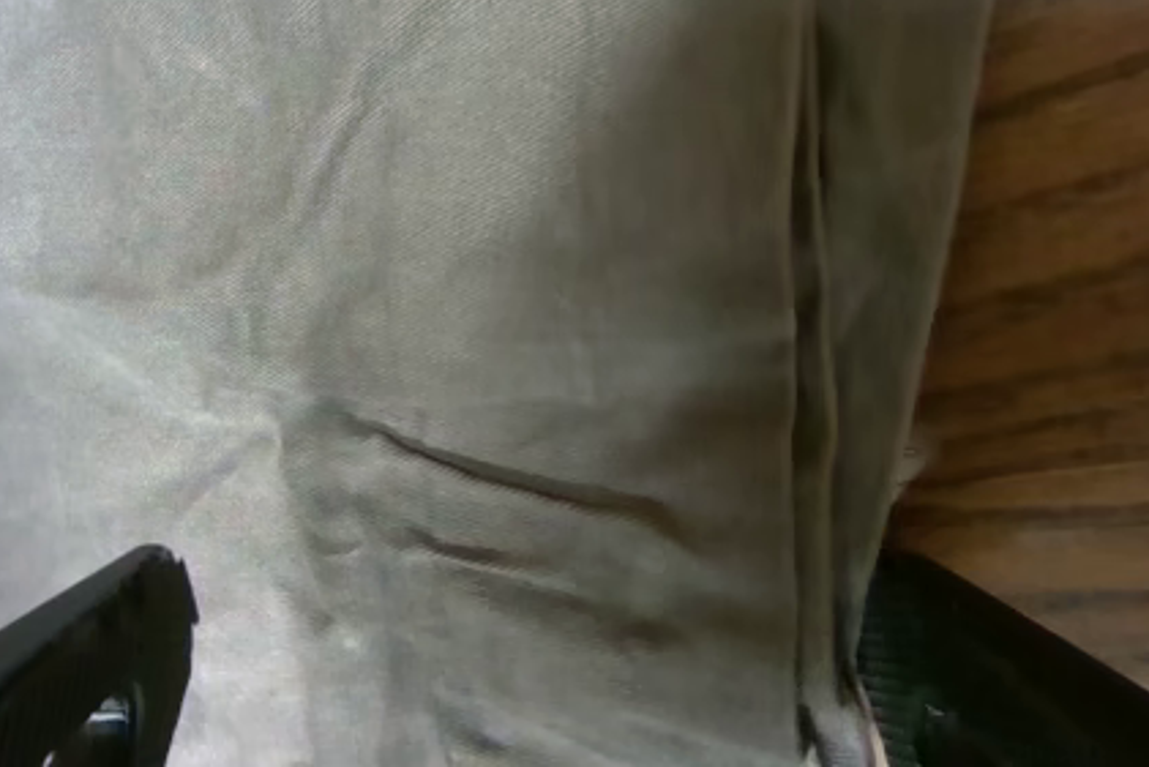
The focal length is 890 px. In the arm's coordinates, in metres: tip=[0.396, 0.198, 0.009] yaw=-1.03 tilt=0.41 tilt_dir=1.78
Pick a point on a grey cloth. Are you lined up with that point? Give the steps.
Grey cloth: at (309, 154)
Where the gripper would land: (570, 525)
Error right in the image: about -0.036 m
Error up in the image: about 0.043 m
Image right, in the arm's axes = (cos(yaw), sin(yaw)) = (cos(-1.03), sin(-1.03)) = (0.515, -0.857)
Image up, in the arm's axes = (-sin(yaw), cos(yaw)) = (0.857, 0.515)
Move = error right * image right + error up * image up = -0.036 * (0.515, -0.857) + 0.043 * (0.857, 0.515) = (0.018, 0.053) m
Target = tip + move = (0.396, 0.198) + (0.018, 0.053) = (0.414, 0.251) m
Distance to move = sqrt(0.018^2 + 0.053^2) = 0.056 m
Lined up (within 0.02 m)? 0.056 >= 0.02, so no
